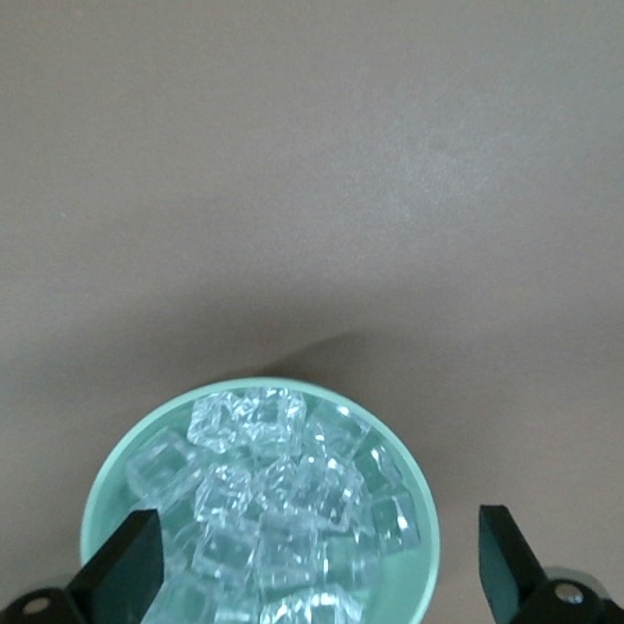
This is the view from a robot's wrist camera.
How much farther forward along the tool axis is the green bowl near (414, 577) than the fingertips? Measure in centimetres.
4.0 centimetres
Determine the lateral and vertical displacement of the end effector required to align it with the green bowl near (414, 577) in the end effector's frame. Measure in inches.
right 1.3 inches, then down 1.8 inches
